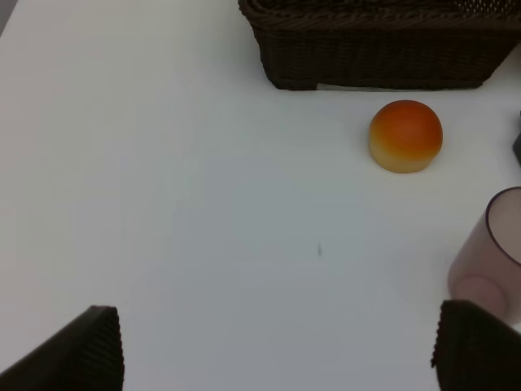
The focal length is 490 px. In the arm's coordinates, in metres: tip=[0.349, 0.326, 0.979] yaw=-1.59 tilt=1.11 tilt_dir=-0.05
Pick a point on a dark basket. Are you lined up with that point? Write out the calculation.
Dark basket: pixel (383, 57)
Spot straight below the gripper: below the image
Gap right in the image ~ 0.123 m
Gap up in the image ~ 0.352 m
Image right, in the arm's axes = (cos(yaw), sin(yaw)) = (cos(-1.59), sin(-1.59)) = (-0.019, -1.000)
Image up, in the arm's axes = (-sin(yaw), cos(yaw)) = (1.000, -0.019)
Move = gap right * image right + gap up * image up = 0.123 * (-0.019, -1.000) + 0.352 * (1.000, -0.019) = (0.350, -0.130) m
New position = tip + move = (0.349, 0.326) + (0.350, -0.130) = (0.699, 0.196) m
Length of the move = sqrt(0.350**2 + (-0.130)**2) = 0.373 m
Lined up (within 0.02 m)? 0.373 >= 0.02, so no
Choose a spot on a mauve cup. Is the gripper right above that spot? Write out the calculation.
Mauve cup: pixel (492, 248)
Spot straight below the gripper: below the image
Gap right in the image ~ 0.147 m
Gap up in the image ~ 0.117 m
Image right, in the arm's axes = (cos(yaw), sin(yaw)) = (cos(-1.59), sin(-1.59)) = (-0.019, -1.000)
Image up, in the arm's axes = (-sin(yaw), cos(yaw)) = (1.000, -0.019)
Move = gap right * image right + gap up * image up = 0.147 * (-0.019, -1.000) + 0.117 * (1.000, -0.019) = (0.114, -0.149) m
New position = tip + move = (0.349, 0.326) + (0.114, -0.149) = (0.463, 0.177) m
Length of the move = sqrt(0.114**2 + (-0.149)**2) = 0.188 m
Lined up (within 0.02 m)? 0.188 >= 0.02, so no
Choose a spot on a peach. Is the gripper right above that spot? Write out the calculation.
Peach: pixel (406, 135)
Spot straight below the gripper: below the image
Gap right in the image ~ 0.137 m
Gap up in the image ~ 0.269 m
Image right, in the arm's axes = (cos(yaw), sin(yaw)) = (cos(-1.59), sin(-1.59)) = (-0.019, -1.000)
Image up, in the arm's axes = (-sin(yaw), cos(yaw)) = (1.000, -0.019)
Move = gap right * image right + gap up * image up = 0.137 * (-0.019, -1.000) + 0.269 * (1.000, -0.019) = (0.266, -0.142) m
New position = tip + move = (0.349, 0.326) + (0.266, -0.142) = (0.615, 0.184) m
Length of the move = sqrt(0.266**2 + (-0.142)**2) = 0.302 m
Lined up (within 0.02 m)? 0.302 >= 0.02, so no
